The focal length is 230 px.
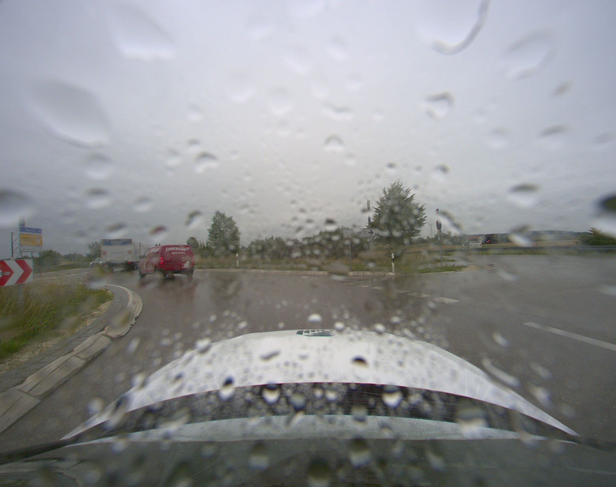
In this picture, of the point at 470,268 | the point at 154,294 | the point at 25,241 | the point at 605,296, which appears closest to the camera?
the point at 605,296

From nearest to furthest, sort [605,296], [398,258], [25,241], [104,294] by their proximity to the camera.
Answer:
[605,296], [104,294], [398,258], [25,241]

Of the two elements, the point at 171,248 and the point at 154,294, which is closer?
the point at 154,294

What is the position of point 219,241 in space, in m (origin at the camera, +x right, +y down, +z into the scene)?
(-10.91, -0.10, 27.08)

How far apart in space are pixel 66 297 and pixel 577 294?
42.4 ft

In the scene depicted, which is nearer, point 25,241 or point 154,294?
point 154,294

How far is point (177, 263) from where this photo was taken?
1262cm

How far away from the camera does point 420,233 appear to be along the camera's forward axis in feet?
57.0

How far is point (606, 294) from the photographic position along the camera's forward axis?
580cm

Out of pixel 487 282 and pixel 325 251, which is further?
pixel 325 251

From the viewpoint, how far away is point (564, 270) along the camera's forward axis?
10876 millimetres

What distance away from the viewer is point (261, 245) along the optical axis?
26.3 metres

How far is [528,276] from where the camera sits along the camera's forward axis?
939 centimetres

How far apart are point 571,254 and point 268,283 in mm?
24950

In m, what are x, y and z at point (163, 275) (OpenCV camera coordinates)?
(-7.91, 1.73, 12.23)

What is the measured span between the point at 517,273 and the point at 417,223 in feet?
26.9

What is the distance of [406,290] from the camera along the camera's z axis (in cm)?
721

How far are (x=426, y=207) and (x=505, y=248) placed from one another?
1388 cm

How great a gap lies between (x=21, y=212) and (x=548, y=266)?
125 ft

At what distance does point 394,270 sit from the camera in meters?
12.7

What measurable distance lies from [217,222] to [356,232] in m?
19.8

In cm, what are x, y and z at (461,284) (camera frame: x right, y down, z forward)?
(511, 142, 791)

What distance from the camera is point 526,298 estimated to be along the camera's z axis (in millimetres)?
5674
